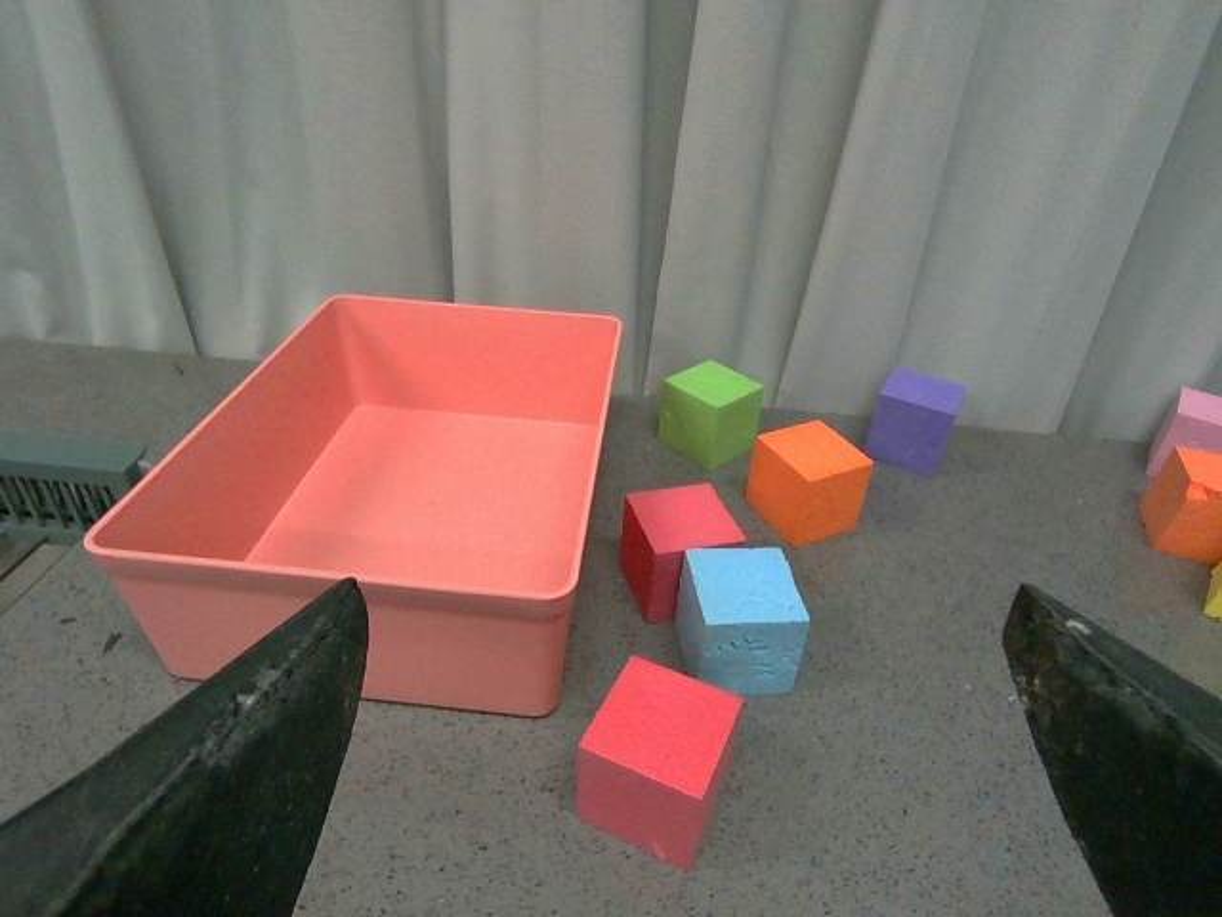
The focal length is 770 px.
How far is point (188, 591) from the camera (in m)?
0.367
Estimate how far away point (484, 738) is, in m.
0.402
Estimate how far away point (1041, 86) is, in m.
0.555
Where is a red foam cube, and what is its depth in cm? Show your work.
Pixel: (655, 746)
Edges: (622, 840), (686, 676)
Size in pixels = √((686 - 622)² + (840 - 676)²) = 176 px
Actual size ≈ 8.1 cm
Depth = focal length · actual size / size in pixels = 770 · 8.1 / 176 = 35.4 cm
